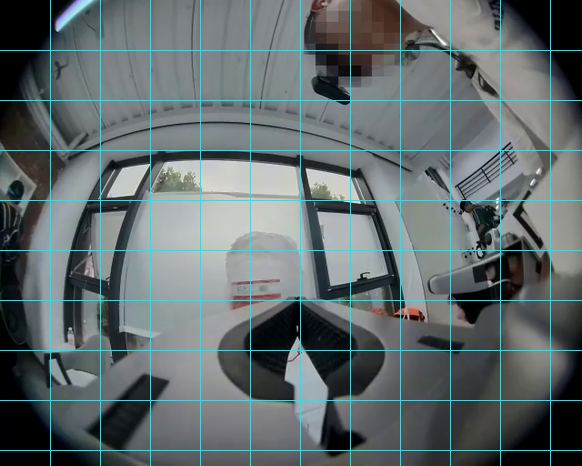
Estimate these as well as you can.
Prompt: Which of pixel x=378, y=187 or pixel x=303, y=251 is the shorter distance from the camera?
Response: pixel x=303, y=251

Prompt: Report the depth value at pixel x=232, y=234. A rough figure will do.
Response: 105 centimetres

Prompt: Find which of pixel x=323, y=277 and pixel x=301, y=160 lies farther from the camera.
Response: pixel x=301, y=160

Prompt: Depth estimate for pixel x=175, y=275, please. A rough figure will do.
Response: 81 centimetres

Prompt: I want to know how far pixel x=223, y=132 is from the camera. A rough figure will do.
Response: 115 centimetres

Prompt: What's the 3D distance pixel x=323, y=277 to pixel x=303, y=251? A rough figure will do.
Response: 27 centimetres

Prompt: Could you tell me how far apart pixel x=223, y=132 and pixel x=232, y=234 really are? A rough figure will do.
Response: 107 centimetres

